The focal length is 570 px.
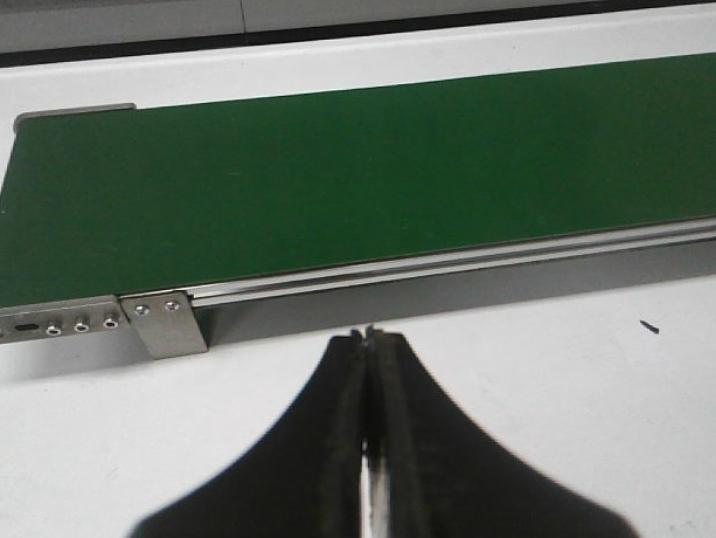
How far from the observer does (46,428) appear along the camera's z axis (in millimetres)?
335

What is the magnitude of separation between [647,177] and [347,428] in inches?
13.26

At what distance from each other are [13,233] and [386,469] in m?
0.320

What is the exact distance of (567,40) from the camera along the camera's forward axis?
0.552m

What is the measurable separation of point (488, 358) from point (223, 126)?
0.754ft

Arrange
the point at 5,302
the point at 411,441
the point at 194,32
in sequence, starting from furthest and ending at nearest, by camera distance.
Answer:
the point at 194,32
the point at 5,302
the point at 411,441

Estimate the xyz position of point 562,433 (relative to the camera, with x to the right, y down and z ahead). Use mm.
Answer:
(119, 95, 339)

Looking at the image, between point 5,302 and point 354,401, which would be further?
point 5,302

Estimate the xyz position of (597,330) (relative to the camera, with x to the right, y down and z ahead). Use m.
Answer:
(0.157, 0.040, 0.378)

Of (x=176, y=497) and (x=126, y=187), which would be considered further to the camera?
(x=126, y=187)

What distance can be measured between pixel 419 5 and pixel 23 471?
0.497 meters

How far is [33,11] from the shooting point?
487mm

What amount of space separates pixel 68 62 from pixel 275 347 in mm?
364

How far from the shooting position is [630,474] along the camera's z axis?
0.327 m

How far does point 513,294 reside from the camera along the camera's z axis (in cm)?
39.3

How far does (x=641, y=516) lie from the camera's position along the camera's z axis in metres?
0.315

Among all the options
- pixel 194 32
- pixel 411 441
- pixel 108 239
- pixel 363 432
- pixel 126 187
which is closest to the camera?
pixel 411 441

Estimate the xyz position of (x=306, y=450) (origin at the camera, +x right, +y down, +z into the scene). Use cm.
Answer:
(-0.7, 2.3, 7.6)

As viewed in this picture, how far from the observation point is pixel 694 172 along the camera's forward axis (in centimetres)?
35.7

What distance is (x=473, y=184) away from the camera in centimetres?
35.3

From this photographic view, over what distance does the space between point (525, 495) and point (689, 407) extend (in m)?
0.341

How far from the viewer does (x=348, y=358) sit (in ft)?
0.354
